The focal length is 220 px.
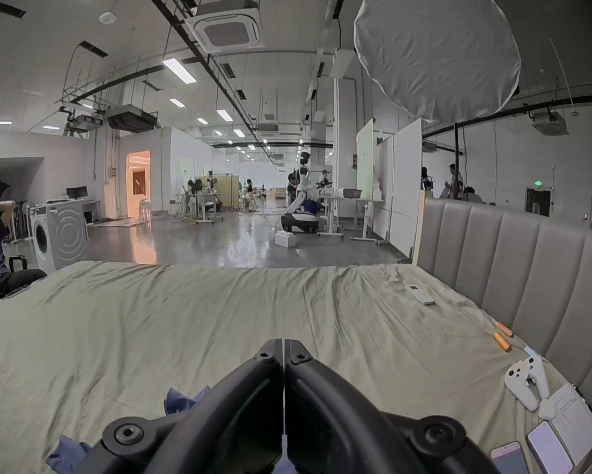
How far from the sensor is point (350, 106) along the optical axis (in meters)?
5.382

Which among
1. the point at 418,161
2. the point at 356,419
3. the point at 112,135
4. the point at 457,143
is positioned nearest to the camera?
the point at 356,419

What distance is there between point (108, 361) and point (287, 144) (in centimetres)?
734.6

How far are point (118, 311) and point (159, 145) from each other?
7331 mm

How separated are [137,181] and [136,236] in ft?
11.622

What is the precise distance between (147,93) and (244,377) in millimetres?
8219

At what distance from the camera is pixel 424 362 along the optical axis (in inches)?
15.74

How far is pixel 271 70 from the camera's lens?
5.642 m

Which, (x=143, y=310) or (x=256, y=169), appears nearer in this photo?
(x=143, y=310)

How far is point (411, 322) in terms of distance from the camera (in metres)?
0.562

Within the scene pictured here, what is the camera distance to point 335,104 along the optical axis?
552.0 cm

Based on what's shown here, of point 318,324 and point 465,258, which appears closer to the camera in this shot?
point 318,324

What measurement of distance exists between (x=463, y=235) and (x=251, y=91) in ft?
26.418

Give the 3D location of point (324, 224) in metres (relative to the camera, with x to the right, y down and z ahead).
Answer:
(0.587, -0.257, 4.659)

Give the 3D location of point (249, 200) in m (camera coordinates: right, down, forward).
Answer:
(-1.453, -1.137, 6.810)

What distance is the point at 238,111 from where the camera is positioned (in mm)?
6599

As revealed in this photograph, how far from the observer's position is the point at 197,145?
699.5cm

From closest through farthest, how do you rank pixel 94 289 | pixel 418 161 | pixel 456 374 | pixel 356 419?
pixel 356 419, pixel 456 374, pixel 94 289, pixel 418 161

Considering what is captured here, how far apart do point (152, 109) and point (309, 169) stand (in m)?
5.878

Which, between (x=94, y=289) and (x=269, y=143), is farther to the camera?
(x=269, y=143)

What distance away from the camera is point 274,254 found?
2.935m

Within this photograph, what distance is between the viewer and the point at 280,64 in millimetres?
5392

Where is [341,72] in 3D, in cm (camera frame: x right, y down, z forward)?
(100.6, -351.6, 392.7)
